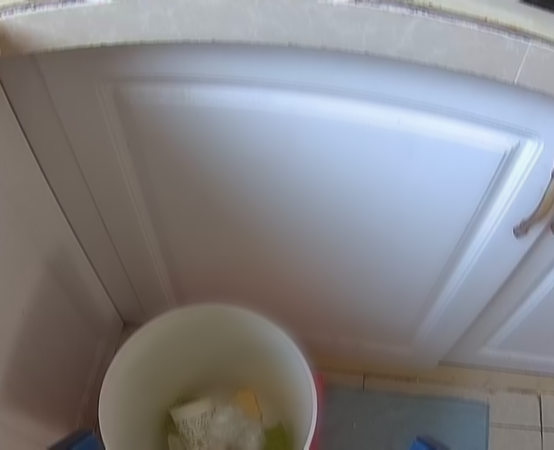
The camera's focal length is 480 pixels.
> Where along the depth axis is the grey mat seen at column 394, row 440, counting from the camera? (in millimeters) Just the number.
893
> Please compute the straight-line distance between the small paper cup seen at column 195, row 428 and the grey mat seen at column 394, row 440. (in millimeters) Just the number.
466
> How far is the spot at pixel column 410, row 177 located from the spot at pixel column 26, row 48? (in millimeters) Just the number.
402
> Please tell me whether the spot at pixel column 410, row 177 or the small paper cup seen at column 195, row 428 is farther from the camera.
small paper cup seen at column 195, row 428
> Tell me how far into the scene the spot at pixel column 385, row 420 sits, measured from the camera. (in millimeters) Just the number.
918
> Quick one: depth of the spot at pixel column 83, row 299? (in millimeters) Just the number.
745
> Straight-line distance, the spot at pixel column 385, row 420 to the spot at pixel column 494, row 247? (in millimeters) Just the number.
517
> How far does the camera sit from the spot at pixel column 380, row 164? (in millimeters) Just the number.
502
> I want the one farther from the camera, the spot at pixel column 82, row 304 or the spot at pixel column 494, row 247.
spot at pixel column 82, row 304
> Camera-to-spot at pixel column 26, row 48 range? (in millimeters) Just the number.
366
